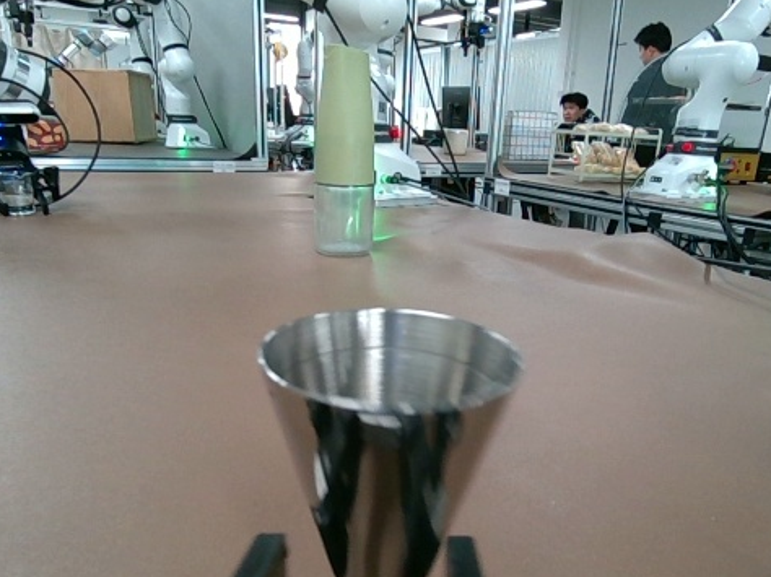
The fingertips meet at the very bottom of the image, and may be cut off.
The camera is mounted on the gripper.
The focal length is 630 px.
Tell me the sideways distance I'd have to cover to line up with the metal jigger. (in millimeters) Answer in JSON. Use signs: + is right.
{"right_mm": 5}

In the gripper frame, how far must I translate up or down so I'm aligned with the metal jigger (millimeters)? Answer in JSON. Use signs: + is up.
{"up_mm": 50}

